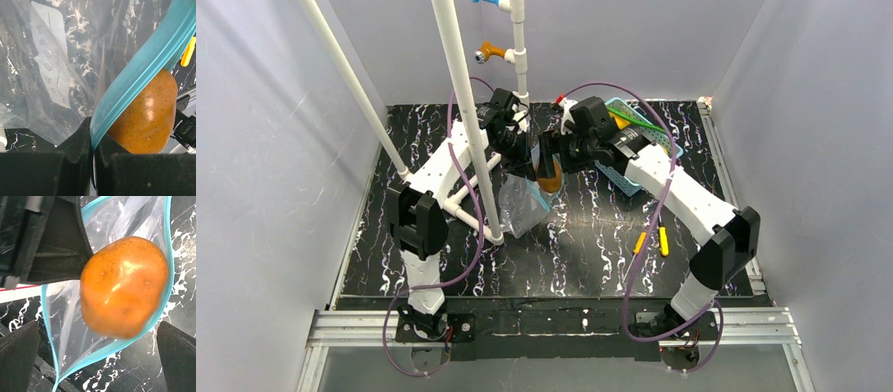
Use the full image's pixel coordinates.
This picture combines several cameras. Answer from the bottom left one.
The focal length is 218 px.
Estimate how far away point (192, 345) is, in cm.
9.9
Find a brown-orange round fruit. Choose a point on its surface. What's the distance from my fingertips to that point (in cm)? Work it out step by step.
Where the fingertips would meet: pixel (97, 325), depth ≈ 14.9 cm
Brown-orange round fruit: pixel (123, 285), depth ≈ 15.5 cm
Ahead = object depth - fingertip depth = 15.5 - 14.9 = 0.6 cm
Right of the fingertips ≈ 1.8 cm
Down from the fingertips ≈ -2.8 cm
Distance = sqrt(ahead^2 + right^2 + down^2) = sqrt(0.6^2 + 1.8^2 + (-2.8)^2) = 3.4 cm
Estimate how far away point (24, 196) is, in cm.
10.5
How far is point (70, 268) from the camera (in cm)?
17.7
